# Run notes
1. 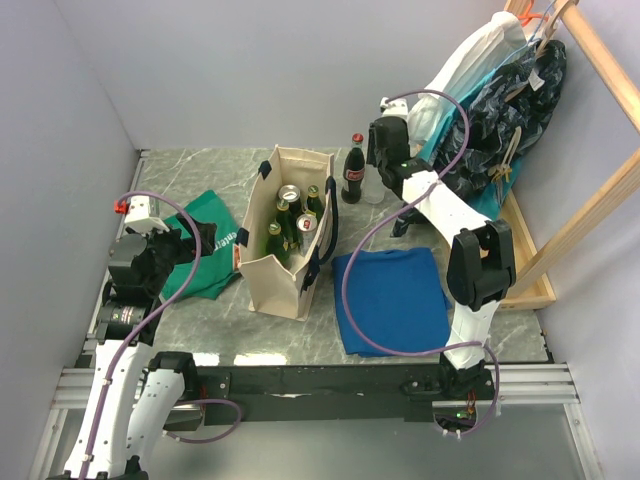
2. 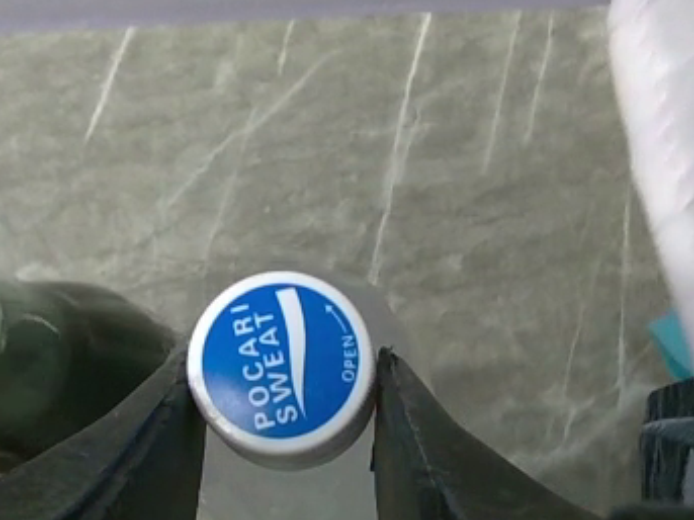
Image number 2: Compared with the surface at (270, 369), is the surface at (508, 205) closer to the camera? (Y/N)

N

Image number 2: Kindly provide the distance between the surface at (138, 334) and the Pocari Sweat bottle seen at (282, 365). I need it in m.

Roughly 0.08 m

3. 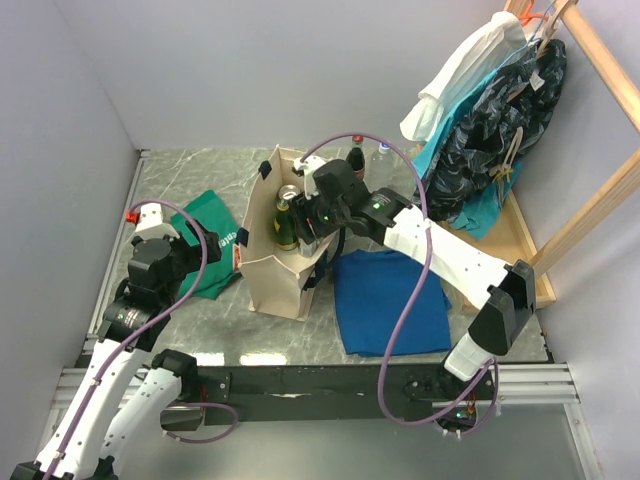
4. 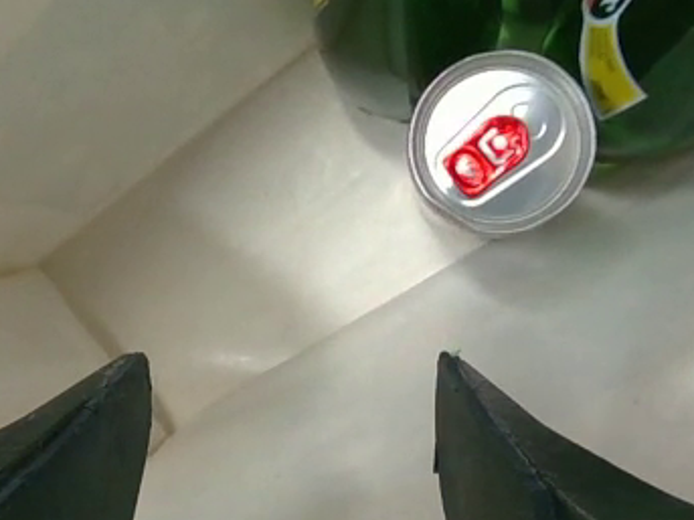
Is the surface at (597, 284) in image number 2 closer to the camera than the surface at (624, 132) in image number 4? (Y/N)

N

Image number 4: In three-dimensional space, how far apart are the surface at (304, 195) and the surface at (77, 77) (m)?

Roughly 0.13 m

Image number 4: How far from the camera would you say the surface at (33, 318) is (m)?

Roughly 0.33 m

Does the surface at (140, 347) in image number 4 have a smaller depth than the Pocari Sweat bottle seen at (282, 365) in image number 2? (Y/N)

N

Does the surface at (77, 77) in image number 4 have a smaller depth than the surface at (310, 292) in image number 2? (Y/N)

N

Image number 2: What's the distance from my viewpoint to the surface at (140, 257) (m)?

Roughly 0.36 m

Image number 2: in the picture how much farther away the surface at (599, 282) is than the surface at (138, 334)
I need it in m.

Roughly 0.18 m

